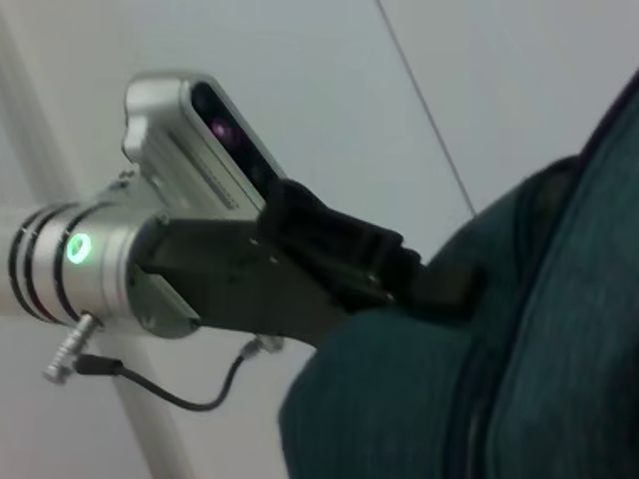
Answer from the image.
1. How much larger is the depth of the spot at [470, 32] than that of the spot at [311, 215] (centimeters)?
31.3 cm
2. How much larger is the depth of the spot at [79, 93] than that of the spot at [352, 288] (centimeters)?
84.1 cm
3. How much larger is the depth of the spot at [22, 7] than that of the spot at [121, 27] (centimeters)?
18.6 cm
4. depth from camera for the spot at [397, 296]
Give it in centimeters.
34.2 cm
